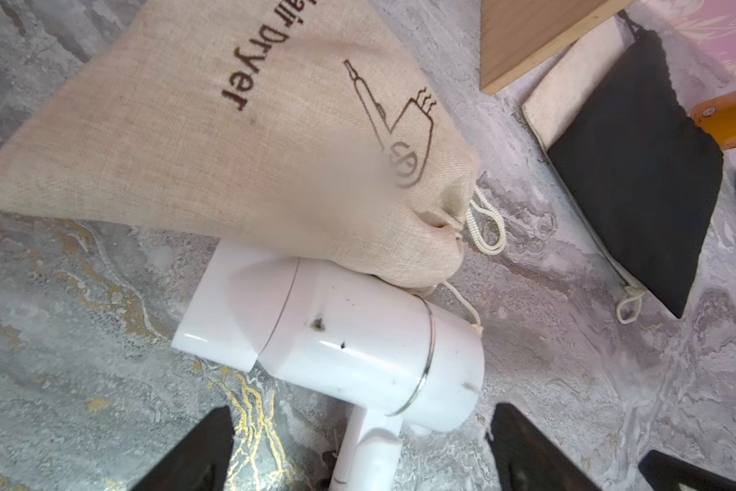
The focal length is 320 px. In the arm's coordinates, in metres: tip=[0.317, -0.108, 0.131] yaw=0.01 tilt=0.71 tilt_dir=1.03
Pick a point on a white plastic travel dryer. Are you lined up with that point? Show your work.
White plastic travel dryer: pixel (340, 333)
Where the gripper would land if lowered vertically: (311, 370)
Offset right in the picture ~ 0.012 m
Offset up in the picture ~ 0.015 m
Picture right, in the arm's axes = (cos(yaw), sin(yaw)) = (cos(0.01), sin(0.01)) = (1.000, 0.010)
Picture up, in the arm's axes = (-sin(yaw), cos(yaw)) = (-0.010, 1.000)
Move = offset right * picture right + offset up * picture up = 0.012 * (1.000, 0.010) + 0.015 * (-0.010, 1.000) = (0.012, 0.015) m
New position = tip + move = (0.317, -0.108) + (0.012, 0.015) = (0.329, -0.093) m
Distance to move = sqrt(0.012**2 + 0.015**2) = 0.019 m
Lined up (within 0.02 m)? 0.019 < 0.02, so yes
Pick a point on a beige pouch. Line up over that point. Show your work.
Beige pouch: pixel (255, 121)
Where the gripper would land if lowered vertically: (311, 370)
Offset right in the picture ~ -0.031 m
Offset up in the picture ~ 0.097 m
Picture right, in the arm's axes = (cos(yaw), sin(yaw)) = (cos(0.01), sin(0.01)) = (1.000, 0.010)
Picture up, in the arm's axes = (-sin(yaw), cos(yaw)) = (-0.010, 1.000)
Move = offset right * picture right + offset up * picture up = -0.031 * (1.000, 0.010) + 0.097 * (-0.010, 1.000) = (-0.032, 0.097) m
New position = tip + move = (0.317, -0.108) + (-0.032, 0.097) = (0.285, -0.011) m
Distance to move = sqrt((-0.032)**2 + 0.097**2) = 0.102 m
Lined up before the move (within 0.02 m)? 0.102 >= 0.02, so no
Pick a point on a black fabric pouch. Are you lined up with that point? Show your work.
Black fabric pouch: pixel (635, 159)
Where the gripper would land if lowered vertically: (311, 370)
Offset right in the picture ~ 0.366 m
Offset up in the picture ~ 0.159 m
Picture right, in the arm's axes = (cos(yaw), sin(yaw)) = (cos(0.01), sin(0.01)) = (1.000, 0.010)
Picture up, in the arm's axes = (-sin(yaw), cos(yaw)) = (-0.010, 1.000)
Move = offset right * picture right + offset up * picture up = 0.366 * (1.000, 0.010) + 0.159 * (-0.010, 1.000) = (0.364, 0.163) m
New position = tip + move = (0.317, -0.108) + (0.364, 0.163) = (0.681, 0.055) m
Distance to move = sqrt(0.364**2 + 0.163**2) = 0.399 m
Lined up (within 0.02 m)? 0.399 >= 0.02, so no
